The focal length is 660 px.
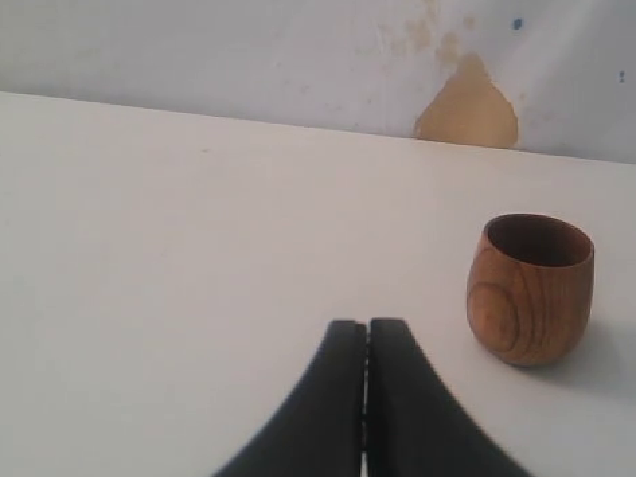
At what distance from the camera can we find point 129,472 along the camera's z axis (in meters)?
0.286

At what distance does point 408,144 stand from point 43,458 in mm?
412

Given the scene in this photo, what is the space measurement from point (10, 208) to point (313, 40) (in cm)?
28.7

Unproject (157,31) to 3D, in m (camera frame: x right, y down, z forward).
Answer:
(-0.152, -0.197, 0.626)

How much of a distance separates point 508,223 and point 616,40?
278 mm

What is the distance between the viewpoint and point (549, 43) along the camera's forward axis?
21.39 inches

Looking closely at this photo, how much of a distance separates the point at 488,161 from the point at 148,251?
305 mm

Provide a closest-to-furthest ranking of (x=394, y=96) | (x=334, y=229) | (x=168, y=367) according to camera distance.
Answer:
(x=168, y=367) → (x=334, y=229) → (x=394, y=96)

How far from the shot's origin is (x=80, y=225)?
0.462m

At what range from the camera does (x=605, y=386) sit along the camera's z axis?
13.00 inches

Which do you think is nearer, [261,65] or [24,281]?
[24,281]

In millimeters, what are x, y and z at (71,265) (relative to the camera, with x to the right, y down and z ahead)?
(-150, 16, 419)

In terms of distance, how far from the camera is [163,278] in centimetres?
40.8

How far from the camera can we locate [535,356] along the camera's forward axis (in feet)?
1.062

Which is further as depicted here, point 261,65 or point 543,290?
point 261,65

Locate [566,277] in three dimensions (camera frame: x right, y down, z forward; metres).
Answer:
(0.114, 0.018, 0.300)

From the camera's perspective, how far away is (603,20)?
522mm

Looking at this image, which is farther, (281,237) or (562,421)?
(281,237)

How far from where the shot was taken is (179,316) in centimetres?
37.6

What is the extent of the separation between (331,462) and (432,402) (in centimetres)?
1.9

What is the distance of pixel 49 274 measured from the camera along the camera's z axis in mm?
410

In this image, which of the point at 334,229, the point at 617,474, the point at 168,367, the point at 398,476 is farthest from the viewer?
the point at 334,229

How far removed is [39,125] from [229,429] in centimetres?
42.4
